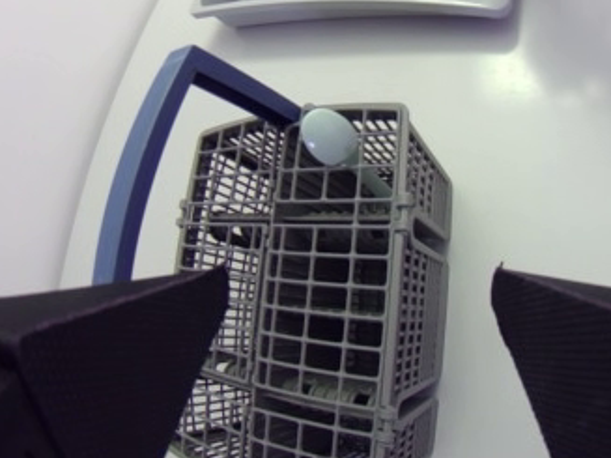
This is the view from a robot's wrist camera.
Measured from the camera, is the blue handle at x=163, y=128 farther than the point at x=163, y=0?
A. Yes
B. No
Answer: B. No
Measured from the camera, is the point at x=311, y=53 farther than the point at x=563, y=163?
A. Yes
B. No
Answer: A. Yes
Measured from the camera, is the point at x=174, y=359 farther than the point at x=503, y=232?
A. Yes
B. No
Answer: B. No
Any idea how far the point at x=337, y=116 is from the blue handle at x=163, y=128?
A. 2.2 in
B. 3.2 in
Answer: B. 3.2 in
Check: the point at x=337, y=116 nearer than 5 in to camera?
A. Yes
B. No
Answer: B. No
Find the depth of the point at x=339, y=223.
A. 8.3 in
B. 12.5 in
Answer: A. 8.3 in
